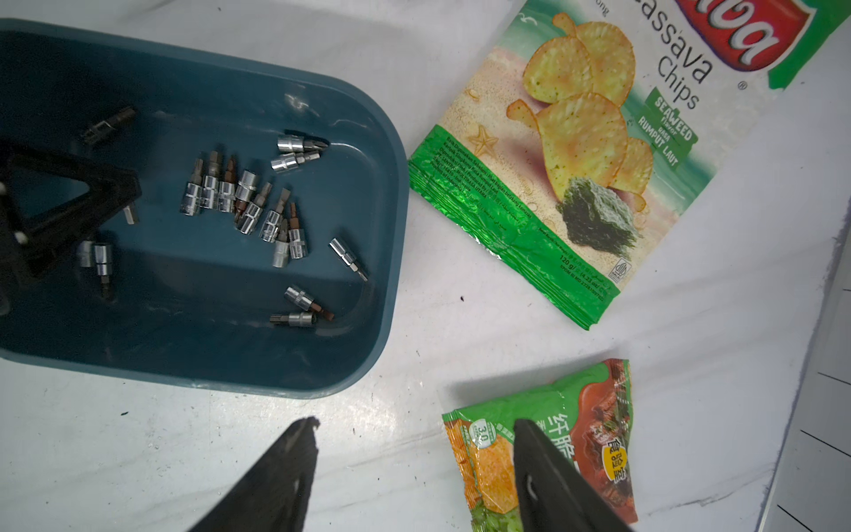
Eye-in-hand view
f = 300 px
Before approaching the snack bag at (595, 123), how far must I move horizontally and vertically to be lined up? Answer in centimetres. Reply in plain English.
The alignment correction needed for the snack bag at (595, 123) in the tool frame is 12.2 cm to the right and 7.9 cm up.
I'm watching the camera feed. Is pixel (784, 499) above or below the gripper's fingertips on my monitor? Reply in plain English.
Pixel (784, 499) appears below the gripper's fingertips in the 2D image.
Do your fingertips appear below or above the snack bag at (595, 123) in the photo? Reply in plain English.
The fingertips appear below the snack bag at (595, 123) in the photo.
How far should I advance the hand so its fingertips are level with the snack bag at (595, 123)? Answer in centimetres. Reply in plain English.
Depth-wise, along the approach, the snack bag at (595, 123) lies in front of the fingers by 16.4 cm.
